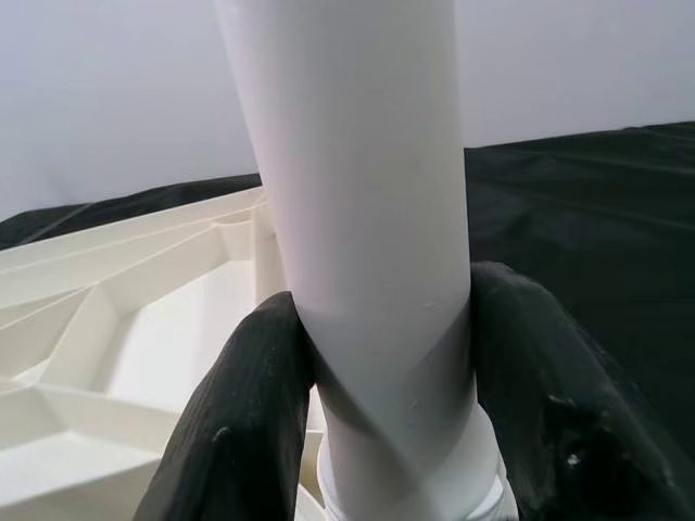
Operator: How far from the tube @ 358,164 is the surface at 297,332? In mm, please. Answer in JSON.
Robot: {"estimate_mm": 32}
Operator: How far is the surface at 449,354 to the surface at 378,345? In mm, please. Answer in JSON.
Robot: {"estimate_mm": 14}
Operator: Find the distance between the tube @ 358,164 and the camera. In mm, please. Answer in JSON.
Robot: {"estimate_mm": 64}
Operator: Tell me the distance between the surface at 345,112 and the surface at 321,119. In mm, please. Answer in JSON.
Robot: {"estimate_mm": 4}
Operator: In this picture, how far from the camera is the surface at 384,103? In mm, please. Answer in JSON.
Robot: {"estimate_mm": 62}
